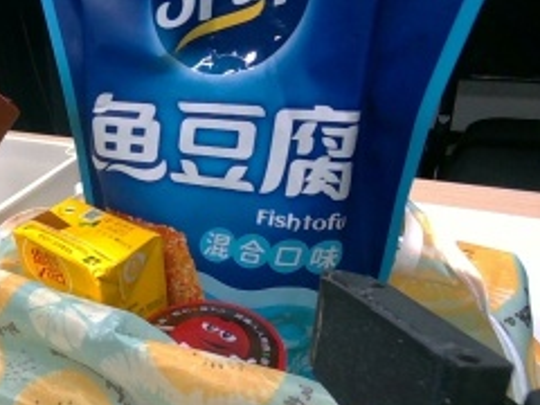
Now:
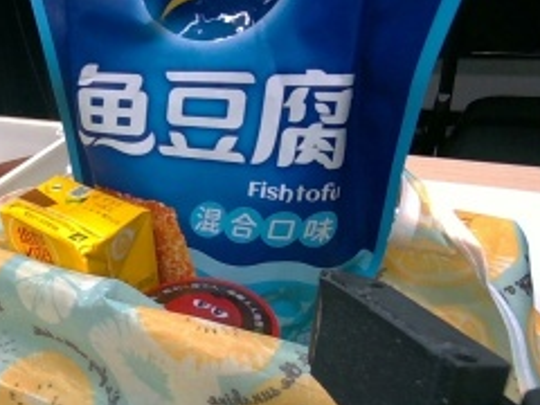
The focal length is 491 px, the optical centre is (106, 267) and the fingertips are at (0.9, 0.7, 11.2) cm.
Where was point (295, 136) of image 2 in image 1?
[303, 167]
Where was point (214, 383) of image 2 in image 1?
out of view
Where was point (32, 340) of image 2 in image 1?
[50, 359]
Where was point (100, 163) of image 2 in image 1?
[112, 187]
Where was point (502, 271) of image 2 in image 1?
[502, 302]
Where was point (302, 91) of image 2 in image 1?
[310, 125]
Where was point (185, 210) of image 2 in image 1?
[195, 235]
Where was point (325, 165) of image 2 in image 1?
[331, 196]
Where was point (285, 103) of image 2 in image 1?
[294, 136]
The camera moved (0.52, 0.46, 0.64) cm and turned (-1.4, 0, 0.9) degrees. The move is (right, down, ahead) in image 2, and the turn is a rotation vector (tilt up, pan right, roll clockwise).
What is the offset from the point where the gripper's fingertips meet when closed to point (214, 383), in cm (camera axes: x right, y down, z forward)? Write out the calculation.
Same point in image 1: out of view, so can't triangulate
Depth by eye ≈ 14.7 cm
Right of the camera = (x - centre x) * depth / focal length = (214 - 106) * 14.7 / 491 = 3.2 cm
Down from the camera = (y - centre y) * depth / focal length = (383 - 267) * 14.7 / 491 = 3.5 cm
Offset = (right, down, depth) - fingertips = (3.2, 3.5, 14.7) - (0.9, 0.7, 11.2) = (2.3, 2.8, 3.5) cm
Between the fingers? no
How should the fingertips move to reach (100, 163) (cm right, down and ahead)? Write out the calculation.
Same point in image 1: (112, 187)
Lens distortion: small
Corrected for the turn = (112, 187) rotated by (1.4, 0, -0.9) degrees = (111, 175)
Disparity in y = 175 - 163 = 12 px
Pixels from centre = 175 - 267 = -92 px
Depth = (focal length * move down - pixels from centre * move ahead) / disparity = (491 * 0.46 - (-92) * 0.64) / 12 = (225.86 - (-58.88)) / 12 = 284.74 / 12 = 23.7 cm
Right of the camera = (x - centre x) * depth / focal length = (100 - 106) * 23.7 / 491 = -0.3 cm
Down from the camera = (y - centre y) * depth / focal length = (163 - 267) * 23.7 / 491 = -5.0 cm
Offset = (right, down, depth) - fingertips = (-0.3, -5.0, 23.7) - (0.9, 0.7, 11.2) = (-1.2, -5.7, 12.5) cm
Between the fingers? no
